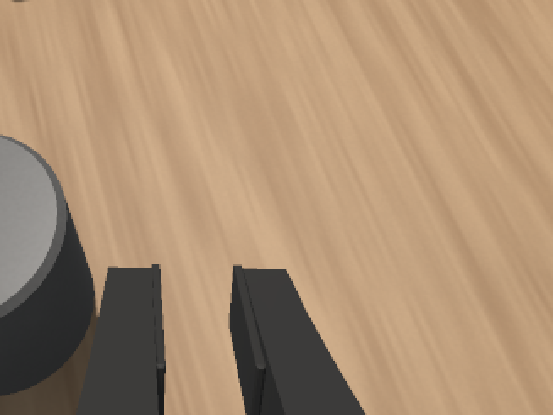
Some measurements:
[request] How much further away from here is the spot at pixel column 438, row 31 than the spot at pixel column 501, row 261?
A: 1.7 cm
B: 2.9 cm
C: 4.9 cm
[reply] B
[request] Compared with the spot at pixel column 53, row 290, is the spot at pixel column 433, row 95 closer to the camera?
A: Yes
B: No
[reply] B
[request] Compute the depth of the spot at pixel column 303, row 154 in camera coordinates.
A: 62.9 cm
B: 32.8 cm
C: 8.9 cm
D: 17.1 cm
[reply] D
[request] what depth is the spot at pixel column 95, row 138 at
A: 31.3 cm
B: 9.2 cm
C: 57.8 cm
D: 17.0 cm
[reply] D
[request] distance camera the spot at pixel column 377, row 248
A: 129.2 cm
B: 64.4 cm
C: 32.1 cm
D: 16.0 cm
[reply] D
